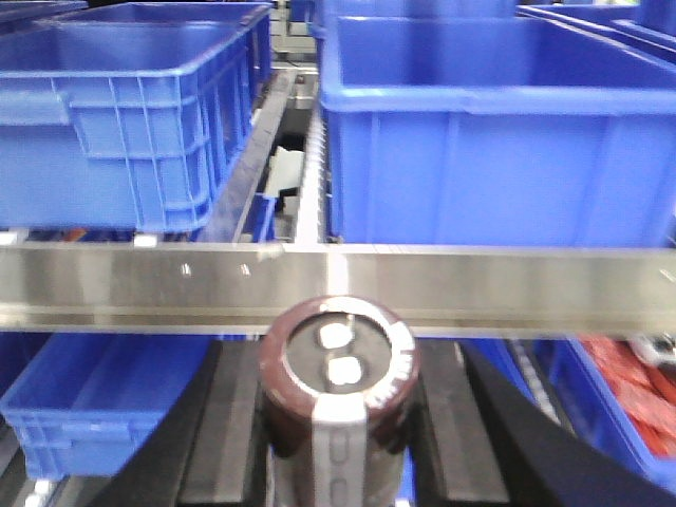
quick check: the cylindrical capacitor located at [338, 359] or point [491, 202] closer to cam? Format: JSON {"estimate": "cylindrical capacitor located at [338, 359]"}
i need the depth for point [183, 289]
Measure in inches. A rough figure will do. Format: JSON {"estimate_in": 20}
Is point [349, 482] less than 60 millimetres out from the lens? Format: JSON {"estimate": false}
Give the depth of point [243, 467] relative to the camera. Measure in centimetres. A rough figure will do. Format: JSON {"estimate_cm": 8}
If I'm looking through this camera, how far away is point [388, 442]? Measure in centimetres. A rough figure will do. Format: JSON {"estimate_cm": 10}
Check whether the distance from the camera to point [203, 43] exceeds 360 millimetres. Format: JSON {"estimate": true}
